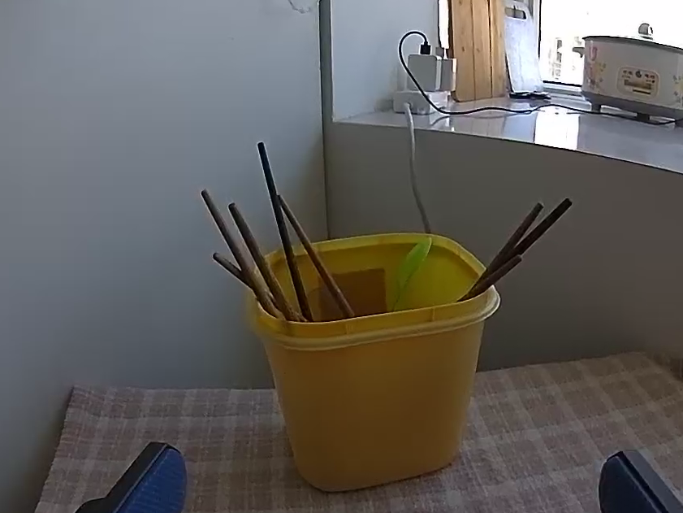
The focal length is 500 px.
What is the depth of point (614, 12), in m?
0.958
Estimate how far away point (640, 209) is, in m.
0.440
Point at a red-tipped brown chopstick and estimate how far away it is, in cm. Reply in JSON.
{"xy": [343, 303], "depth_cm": 33.8}
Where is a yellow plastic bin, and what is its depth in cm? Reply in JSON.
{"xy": [374, 395], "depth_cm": 28.3}
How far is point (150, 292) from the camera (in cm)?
43.3
